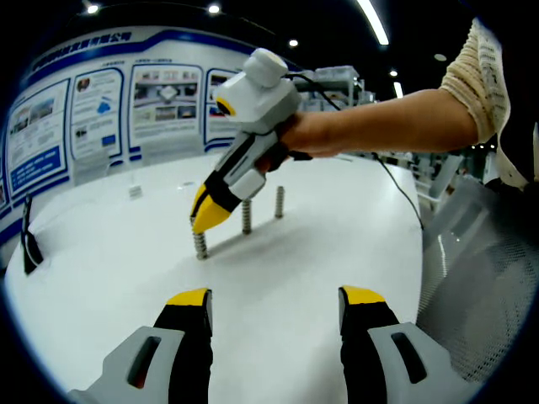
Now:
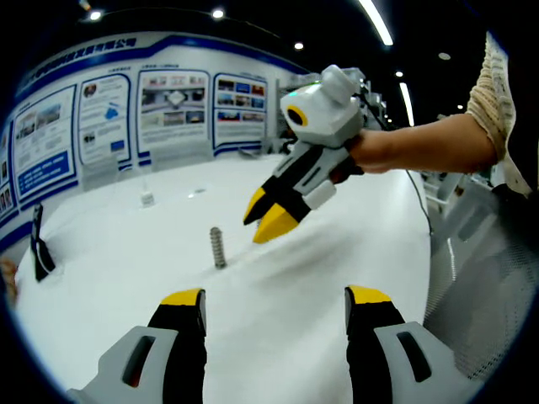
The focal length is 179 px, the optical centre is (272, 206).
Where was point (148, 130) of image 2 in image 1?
[140, 124]
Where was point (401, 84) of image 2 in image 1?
[395, 83]
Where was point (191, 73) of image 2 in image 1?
[184, 68]
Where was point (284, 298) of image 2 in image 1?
[265, 290]
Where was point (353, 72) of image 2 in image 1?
[347, 70]
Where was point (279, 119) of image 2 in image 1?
hidden
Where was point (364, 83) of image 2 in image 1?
[357, 81]
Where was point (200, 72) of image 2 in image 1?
[193, 67]
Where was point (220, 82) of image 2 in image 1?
[213, 77]
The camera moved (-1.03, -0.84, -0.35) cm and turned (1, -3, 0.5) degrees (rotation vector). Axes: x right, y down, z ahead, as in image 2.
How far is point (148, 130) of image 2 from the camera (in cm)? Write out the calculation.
Same point in image 1: (140, 124)
Lens distortion: too large to triangulate
Depth by eye ≈ 152.0 cm
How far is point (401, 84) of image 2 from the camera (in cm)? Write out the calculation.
Same point in image 1: (395, 83)
Lens distortion: too large to triangulate
Depth by eye ≈ 285.2 cm
